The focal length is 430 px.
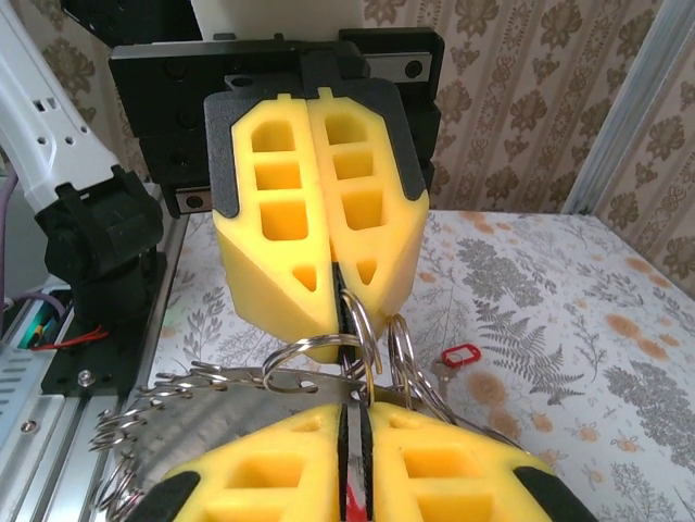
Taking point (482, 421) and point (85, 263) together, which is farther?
point (482, 421)

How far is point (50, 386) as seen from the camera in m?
0.352

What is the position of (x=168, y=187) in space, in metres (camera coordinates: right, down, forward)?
(-0.065, -0.026, 0.151)

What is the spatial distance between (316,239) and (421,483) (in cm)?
5.2

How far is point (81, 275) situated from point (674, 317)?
0.694m

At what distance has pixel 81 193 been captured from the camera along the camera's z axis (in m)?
0.332

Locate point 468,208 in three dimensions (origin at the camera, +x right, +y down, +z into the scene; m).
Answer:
(0.229, -0.102, 0.824)

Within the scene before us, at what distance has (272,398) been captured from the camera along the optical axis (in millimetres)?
111

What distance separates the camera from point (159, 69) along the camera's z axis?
0.381 ft

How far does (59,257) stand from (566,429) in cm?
47.3

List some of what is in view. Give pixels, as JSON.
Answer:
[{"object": "keyring", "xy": [215, 382]}]

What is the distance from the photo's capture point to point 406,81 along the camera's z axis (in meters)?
0.146

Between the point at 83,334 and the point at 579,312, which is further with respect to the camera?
the point at 579,312

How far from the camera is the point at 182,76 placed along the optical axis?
0.391 feet

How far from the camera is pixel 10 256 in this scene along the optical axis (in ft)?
1.594

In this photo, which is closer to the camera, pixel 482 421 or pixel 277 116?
pixel 277 116

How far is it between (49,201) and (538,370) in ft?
1.578

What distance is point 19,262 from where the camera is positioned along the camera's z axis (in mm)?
479
